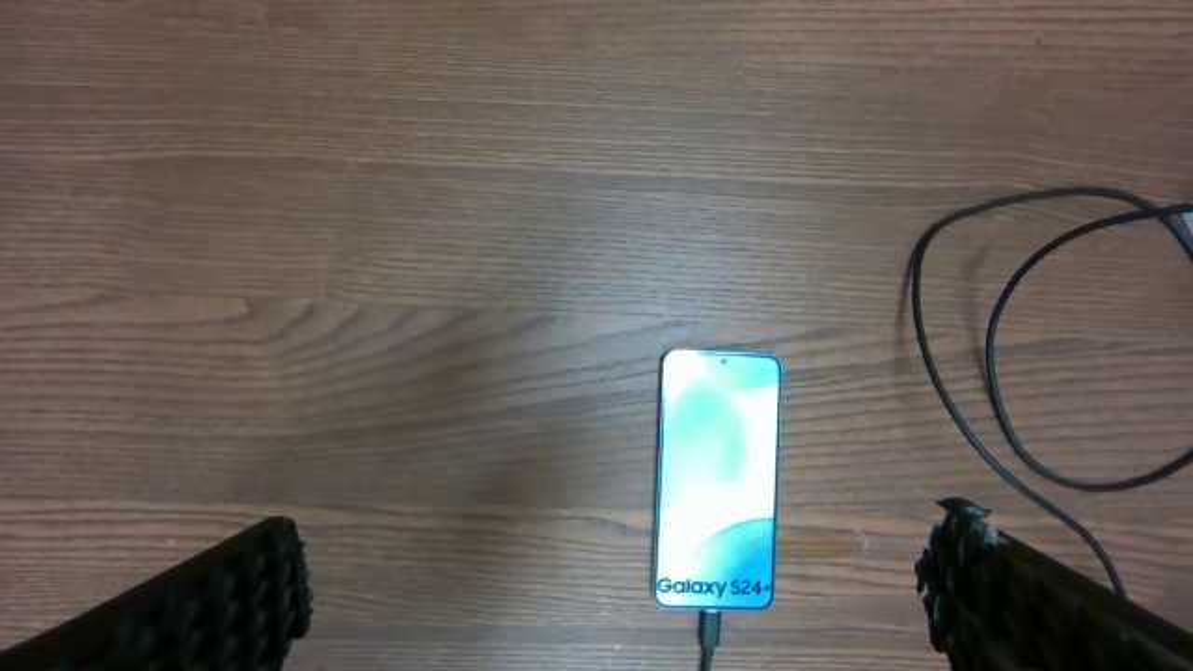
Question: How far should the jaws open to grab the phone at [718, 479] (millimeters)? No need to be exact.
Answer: 73

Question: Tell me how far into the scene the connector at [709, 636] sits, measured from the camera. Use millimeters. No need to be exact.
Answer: 373

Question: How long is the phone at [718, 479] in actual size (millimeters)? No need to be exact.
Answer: 156

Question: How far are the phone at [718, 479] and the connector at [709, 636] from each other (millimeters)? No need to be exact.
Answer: 97

